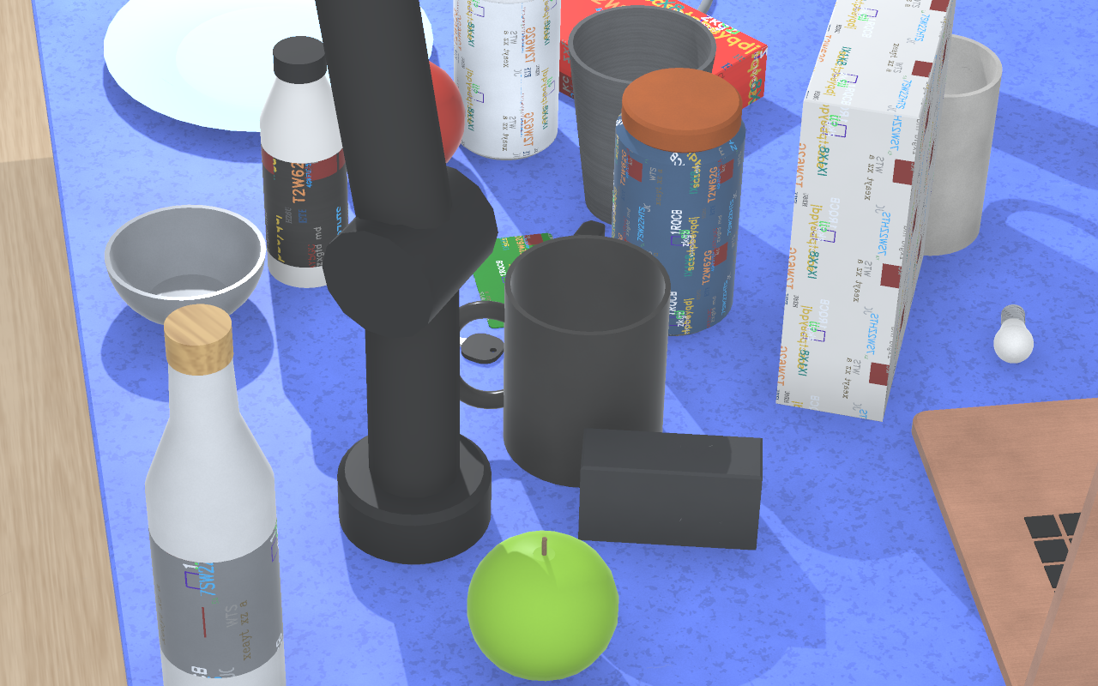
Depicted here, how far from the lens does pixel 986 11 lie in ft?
6.17

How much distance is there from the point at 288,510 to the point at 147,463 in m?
0.09

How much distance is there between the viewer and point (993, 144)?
1.75m

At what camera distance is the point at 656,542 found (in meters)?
1.45

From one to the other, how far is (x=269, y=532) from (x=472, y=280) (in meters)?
0.38

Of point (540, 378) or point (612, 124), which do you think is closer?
point (540, 378)

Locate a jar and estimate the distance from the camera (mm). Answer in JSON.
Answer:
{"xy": [682, 186], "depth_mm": 1521}

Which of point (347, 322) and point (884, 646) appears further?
point (347, 322)

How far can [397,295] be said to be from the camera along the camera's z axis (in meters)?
1.33

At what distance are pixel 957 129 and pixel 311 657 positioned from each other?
506 millimetres

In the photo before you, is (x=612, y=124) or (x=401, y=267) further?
(x=612, y=124)

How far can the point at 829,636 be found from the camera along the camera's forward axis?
1402 millimetres

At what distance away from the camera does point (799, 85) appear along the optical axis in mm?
1805

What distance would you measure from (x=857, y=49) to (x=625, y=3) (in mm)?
368

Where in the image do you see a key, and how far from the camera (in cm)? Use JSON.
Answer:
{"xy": [481, 348], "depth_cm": 157.6}

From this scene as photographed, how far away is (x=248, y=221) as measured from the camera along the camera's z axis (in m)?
1.61

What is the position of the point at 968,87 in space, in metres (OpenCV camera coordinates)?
(0.252, -0.154, 1.655)

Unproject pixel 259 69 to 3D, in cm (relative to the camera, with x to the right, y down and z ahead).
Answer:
(-18.9, -17.9, 180.1)

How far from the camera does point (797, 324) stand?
150.9 cm
